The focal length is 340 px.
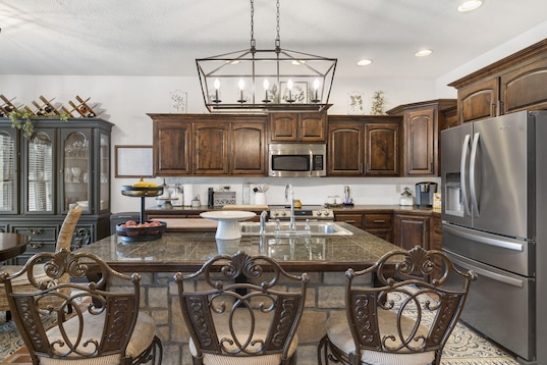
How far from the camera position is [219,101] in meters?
2.53

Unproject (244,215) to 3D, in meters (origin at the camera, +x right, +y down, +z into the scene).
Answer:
(-0.18, 0.20, 2.09)

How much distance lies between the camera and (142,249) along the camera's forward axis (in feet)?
6.08

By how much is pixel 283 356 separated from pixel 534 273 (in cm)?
205

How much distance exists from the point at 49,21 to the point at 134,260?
9.18ft

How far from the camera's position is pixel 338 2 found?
287cm

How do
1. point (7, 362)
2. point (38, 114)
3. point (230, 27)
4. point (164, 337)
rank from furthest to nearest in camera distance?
point (38, 114) → point (230, 27) → point (7, 362) → point (164, 337)

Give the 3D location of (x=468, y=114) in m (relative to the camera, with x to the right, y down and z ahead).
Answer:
(1.77, -0.61, 3.25)

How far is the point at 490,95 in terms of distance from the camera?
295 centimetres

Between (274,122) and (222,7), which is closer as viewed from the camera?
(222,7)

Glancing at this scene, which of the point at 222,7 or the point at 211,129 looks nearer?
the point at 222,7

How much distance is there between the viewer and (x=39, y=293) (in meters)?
1.18

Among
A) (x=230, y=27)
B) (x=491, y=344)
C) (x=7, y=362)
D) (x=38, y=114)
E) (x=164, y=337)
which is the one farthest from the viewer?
(x=38, y=114)

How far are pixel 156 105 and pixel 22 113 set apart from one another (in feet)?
5.37

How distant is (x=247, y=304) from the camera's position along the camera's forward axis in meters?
1.20

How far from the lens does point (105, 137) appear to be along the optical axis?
4622mm

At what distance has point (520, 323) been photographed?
2.46 meters

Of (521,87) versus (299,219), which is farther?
(299,219)

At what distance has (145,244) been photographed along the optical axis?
2.01 metres

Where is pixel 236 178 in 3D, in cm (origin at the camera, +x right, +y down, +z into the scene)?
(-54, -5, 502)

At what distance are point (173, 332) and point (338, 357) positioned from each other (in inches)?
33.7

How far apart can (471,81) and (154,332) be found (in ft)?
10.6

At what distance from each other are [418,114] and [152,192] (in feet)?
12.2
